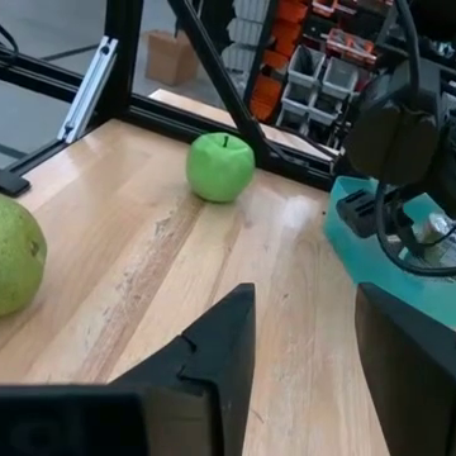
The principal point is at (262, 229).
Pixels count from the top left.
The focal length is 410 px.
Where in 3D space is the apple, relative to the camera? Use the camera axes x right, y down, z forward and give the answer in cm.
(-4.7, -7.2, 45.3)

